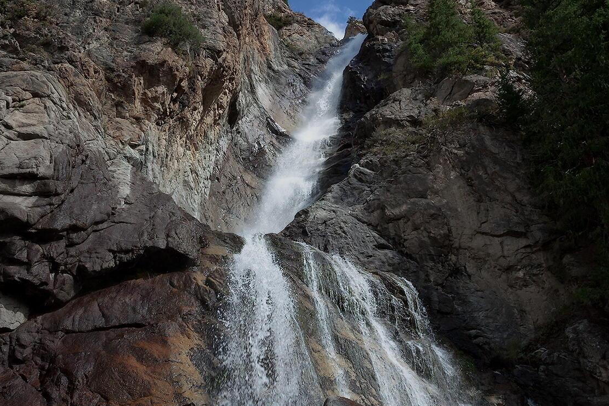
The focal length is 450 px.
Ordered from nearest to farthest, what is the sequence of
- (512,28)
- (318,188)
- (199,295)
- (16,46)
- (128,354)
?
(128,354) → (199,295) → (16,46) → (318,188) → (512,28)

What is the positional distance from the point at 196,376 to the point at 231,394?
0.76 metres

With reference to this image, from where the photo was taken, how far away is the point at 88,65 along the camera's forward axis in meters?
13.9

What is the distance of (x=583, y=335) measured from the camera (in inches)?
480

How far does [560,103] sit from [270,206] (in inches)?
481

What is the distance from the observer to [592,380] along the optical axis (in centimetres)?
1169

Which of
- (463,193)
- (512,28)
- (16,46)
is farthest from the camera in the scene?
(512,28)

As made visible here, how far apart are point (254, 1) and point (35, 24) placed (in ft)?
52.9

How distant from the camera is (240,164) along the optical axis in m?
22.3

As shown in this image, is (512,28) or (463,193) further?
(512,28)

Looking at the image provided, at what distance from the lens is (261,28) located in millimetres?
32498

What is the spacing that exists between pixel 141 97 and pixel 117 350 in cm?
913

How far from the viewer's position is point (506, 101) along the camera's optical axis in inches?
660

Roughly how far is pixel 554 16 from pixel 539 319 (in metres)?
9.99

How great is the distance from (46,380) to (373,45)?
88.3 ft

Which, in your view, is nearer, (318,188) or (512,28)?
(318,188)

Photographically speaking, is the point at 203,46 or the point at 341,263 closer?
the point at 341,263

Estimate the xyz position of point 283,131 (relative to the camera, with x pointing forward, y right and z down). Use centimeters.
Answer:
(2708, -129, -432)

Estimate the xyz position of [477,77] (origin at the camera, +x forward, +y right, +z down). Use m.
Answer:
(19.52, 7.56, -5.50)

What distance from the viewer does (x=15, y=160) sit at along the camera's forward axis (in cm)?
951

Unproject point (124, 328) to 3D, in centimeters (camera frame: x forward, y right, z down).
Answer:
(934, -372, 257)

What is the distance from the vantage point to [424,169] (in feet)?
55.5

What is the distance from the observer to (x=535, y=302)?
45.6 feet
